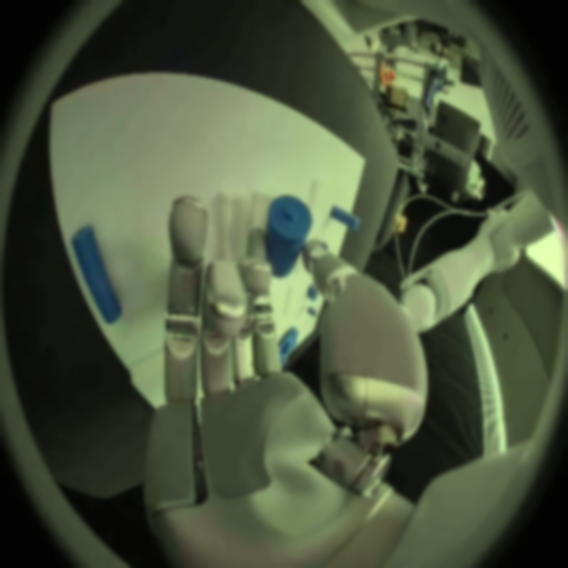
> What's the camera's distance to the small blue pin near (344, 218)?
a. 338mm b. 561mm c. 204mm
c.
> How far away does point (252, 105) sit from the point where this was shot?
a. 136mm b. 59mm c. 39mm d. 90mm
d.
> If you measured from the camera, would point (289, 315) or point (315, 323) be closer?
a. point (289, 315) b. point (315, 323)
a.
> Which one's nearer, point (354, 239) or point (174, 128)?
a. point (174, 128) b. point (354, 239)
a.
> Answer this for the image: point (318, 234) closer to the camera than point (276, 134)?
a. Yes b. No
b.
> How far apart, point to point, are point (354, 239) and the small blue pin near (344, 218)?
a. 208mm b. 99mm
a.
